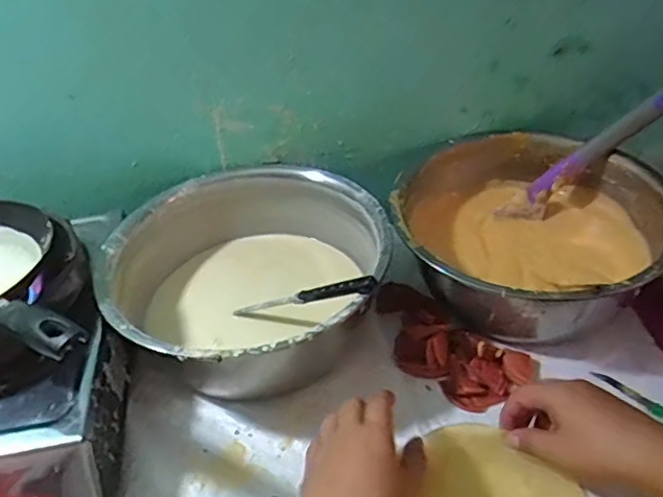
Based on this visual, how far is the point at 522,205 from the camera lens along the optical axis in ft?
2.490

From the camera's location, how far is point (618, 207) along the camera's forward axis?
0.736 metres

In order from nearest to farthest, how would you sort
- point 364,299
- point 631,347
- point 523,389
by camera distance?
point 523,389 → point 364,299 → point 631,347

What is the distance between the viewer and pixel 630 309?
0.655m

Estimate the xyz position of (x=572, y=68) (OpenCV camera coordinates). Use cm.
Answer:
(30.3, -22.6, 76.2)

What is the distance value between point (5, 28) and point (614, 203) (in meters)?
0.721

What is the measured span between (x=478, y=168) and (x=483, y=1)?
20.9 cm

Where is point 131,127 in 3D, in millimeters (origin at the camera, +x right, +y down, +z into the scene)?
(-238, -144, 736)

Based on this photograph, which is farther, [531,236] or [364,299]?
[531,236]

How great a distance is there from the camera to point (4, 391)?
54.7 centimetres

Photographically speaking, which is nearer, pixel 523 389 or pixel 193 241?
pixel 523 389

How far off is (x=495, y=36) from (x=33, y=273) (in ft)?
2.131

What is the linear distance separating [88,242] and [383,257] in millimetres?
358

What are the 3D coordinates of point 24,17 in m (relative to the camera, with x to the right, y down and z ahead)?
(-0.324, -0.244, 0.656)

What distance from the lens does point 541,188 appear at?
0.745 meters

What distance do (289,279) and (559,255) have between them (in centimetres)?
31.6

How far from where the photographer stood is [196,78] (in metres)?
0.721

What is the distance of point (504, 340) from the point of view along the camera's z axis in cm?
66.9

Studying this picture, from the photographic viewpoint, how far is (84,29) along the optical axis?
2.209 ft

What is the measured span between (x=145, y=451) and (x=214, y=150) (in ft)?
1.194

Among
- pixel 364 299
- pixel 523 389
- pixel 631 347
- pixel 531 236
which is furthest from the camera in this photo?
pixel 531 236

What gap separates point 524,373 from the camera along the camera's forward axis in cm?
64.0

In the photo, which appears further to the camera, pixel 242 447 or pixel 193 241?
pixel 193 241
